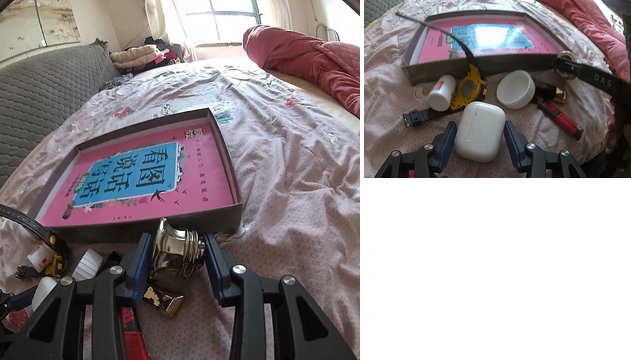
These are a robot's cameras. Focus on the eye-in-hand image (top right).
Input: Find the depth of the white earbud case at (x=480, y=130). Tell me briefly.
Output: Its depth is about 4.0 in.
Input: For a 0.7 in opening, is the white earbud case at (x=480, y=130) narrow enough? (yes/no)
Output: No
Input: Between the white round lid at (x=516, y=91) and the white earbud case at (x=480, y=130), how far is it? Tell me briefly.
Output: I'd say 2.7 in.
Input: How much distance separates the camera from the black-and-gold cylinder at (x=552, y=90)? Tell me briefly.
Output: Maybe 6.1 in.
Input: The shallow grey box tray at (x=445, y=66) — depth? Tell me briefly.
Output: About 5.8 in from the camera.
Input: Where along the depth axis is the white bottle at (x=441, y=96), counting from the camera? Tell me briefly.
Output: About 4.8 in.
